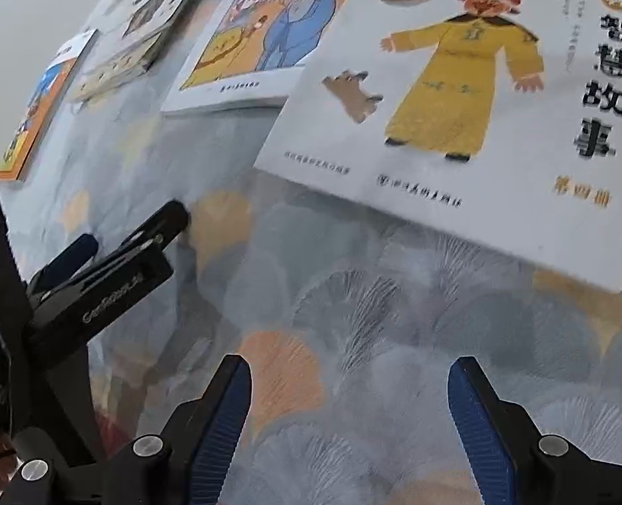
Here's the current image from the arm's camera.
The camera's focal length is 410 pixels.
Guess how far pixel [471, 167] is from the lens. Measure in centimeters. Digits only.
13.6
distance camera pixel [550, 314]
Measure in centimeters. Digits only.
12.0
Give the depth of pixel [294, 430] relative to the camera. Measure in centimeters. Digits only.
15.4
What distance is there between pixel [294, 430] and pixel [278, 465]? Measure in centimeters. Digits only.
1.8
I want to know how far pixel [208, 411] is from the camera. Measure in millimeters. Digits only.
87
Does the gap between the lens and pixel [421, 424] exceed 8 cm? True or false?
true
